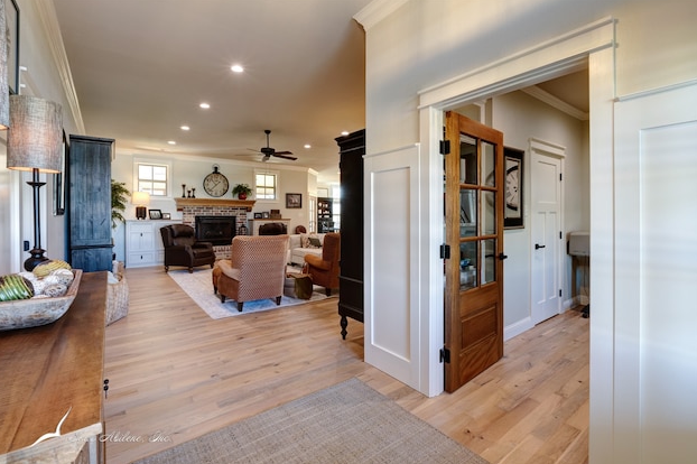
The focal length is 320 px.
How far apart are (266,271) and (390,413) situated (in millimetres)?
2711

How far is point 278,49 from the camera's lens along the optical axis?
3.05 meters

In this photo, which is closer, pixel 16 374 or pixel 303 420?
pixel 16 374

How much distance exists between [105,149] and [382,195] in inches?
147

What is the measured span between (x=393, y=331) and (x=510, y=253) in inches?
63.0

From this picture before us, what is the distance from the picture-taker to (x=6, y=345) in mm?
847

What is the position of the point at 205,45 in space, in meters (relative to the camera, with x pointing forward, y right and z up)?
(2.96, -1.32, 1.72)

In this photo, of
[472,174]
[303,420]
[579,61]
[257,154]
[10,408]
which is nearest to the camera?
[10,408]

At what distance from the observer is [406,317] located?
236cm

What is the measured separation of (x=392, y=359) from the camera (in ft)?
8.12

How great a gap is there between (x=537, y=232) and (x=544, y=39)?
2.57 m

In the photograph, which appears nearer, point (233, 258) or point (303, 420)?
point (303, 420)

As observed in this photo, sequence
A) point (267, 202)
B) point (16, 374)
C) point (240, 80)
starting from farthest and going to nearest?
point (267, 202), point (240, 80), point (16, 374)

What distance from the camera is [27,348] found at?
84 cm

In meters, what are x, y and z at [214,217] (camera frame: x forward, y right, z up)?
(8.63, -3.61, 0.38)

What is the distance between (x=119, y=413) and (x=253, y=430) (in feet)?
3.00

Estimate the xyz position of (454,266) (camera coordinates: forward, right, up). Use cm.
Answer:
(223, 73, -24)

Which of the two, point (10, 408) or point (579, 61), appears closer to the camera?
point (10, 408)

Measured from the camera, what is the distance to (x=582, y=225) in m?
4.47

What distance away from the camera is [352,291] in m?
3.05

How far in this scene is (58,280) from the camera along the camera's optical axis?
3.52 feet

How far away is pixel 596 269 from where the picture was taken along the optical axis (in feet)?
4.46

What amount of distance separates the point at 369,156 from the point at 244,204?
23.2 ft
